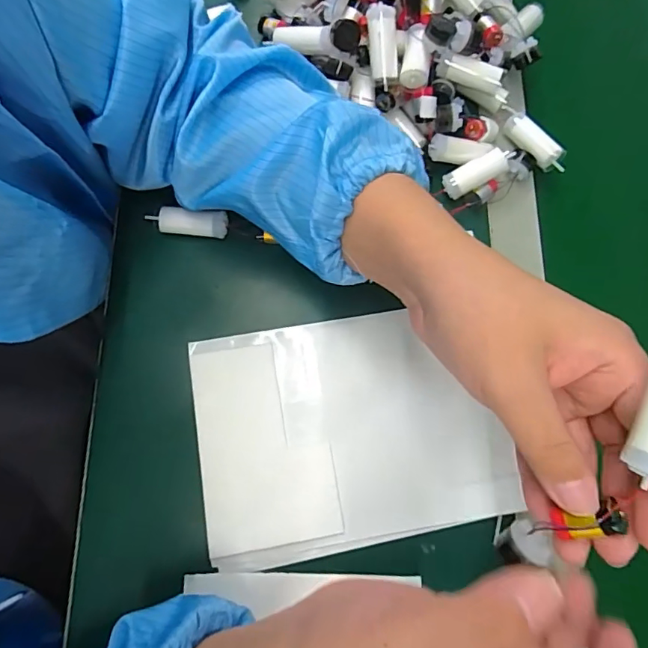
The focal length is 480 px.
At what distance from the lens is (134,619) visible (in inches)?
10.91

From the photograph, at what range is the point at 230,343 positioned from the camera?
35.6 centimetres

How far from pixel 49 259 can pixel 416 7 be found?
31.3 centimetres

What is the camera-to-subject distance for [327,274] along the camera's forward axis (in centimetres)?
27.8

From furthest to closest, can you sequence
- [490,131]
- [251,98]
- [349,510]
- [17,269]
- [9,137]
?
[490,131], [349,510], [251,98], [17,269], [9,137]

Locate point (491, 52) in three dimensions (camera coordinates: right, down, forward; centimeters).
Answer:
(13.6, -22.0, 37.5)

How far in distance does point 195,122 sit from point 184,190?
46mm

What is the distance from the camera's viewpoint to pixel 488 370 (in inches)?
8.10

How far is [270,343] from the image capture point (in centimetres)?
35.6

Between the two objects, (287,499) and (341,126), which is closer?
(341,126)

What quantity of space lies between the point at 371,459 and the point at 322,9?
347mm

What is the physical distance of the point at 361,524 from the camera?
33.2 cm

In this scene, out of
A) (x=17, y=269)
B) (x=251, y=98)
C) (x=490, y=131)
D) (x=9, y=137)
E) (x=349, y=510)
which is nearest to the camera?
(x=9, y=137)

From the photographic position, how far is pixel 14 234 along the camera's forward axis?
22.7cm

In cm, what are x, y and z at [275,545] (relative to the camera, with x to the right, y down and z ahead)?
(-3.2, 14.6, 33.1)

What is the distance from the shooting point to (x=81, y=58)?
0.760ft

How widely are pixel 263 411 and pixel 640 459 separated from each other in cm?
23.5

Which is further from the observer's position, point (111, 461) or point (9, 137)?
point (111, 461)

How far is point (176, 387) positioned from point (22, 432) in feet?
0.394

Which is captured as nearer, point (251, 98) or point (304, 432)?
point (251, 98)

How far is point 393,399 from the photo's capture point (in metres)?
0.347

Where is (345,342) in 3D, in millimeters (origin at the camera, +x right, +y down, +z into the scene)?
(16, 13, 357)

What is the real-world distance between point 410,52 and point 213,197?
18.5 centimetres
